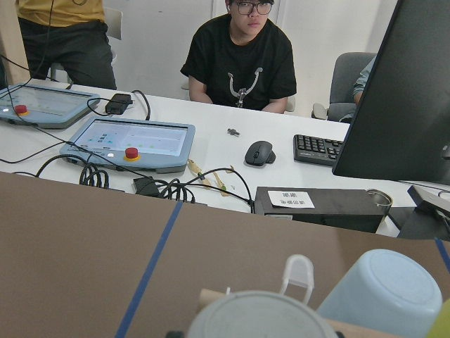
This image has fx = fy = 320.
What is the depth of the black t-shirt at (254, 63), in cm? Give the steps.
True size ≈ 48.4 cm
Opposite edges: (188, 54), (293, 69)
Apparent size = sqrt((293 - 188)^2 + (69 - 54)^2) = 106 px
Depth = focal length * true size / apparent size = 320 * 48.4 / 106 = 146.1 cm
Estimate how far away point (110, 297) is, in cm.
36.7
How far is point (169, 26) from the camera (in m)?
2.235
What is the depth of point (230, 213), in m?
0.510
